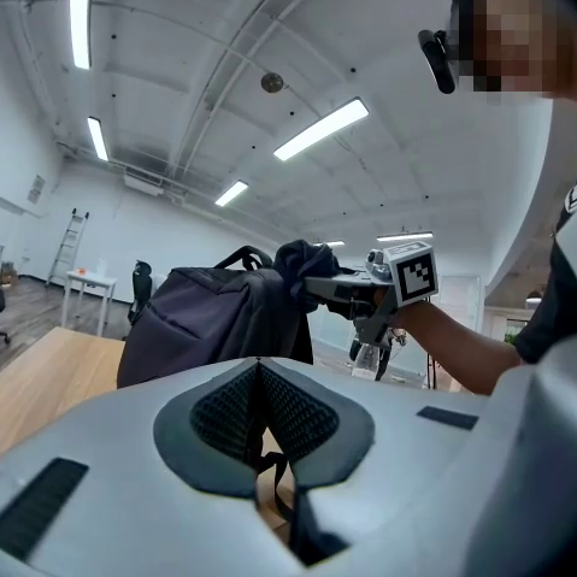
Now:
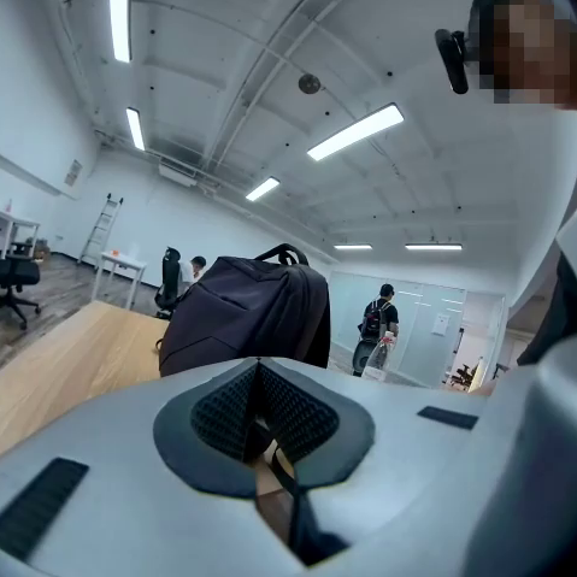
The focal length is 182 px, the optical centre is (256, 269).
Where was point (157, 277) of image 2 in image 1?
[128, 293]
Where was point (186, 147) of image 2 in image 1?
[150, 155]
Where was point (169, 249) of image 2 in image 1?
[138, 263]
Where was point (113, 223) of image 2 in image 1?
[80, 239]
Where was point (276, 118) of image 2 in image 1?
[241, 121]
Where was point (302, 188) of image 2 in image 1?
[272, 190]
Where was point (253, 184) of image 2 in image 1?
[221, 189]
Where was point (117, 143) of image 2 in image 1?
[80, 155]
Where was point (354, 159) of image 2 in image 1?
[321, 158]
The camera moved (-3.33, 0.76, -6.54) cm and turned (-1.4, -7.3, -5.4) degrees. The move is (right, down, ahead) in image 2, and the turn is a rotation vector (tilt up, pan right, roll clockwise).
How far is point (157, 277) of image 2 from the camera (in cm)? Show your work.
Same point in image 1: (128, 293)
Lens distortion: too large to triangulate
Depth ≈ 422.1 cm
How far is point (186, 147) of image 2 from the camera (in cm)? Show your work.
Same point in image 1: (150, 155)
Lens distortion: too large to triangulate
Depth ≈ 349.3 cm
